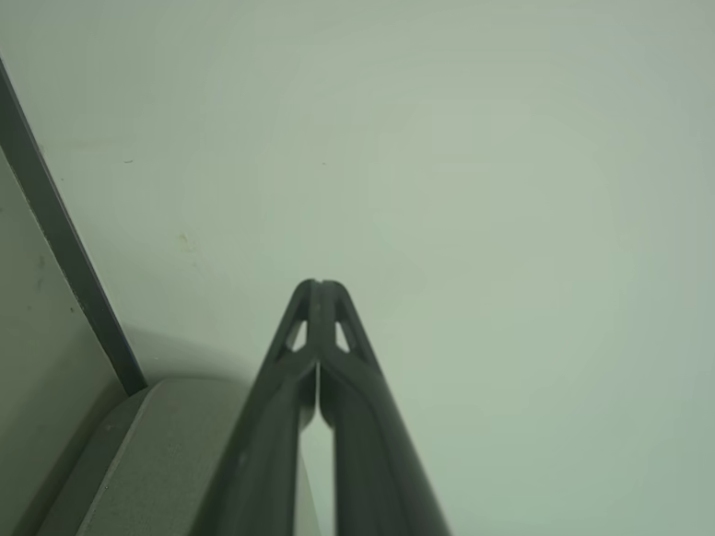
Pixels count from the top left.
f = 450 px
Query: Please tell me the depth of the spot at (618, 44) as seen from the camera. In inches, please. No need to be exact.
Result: 19 in or so.
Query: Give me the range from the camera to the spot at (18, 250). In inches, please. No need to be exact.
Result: 23 in from the camera.
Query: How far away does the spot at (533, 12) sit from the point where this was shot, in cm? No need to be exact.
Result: I'd say 48 cm.
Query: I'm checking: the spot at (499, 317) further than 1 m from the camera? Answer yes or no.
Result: No.
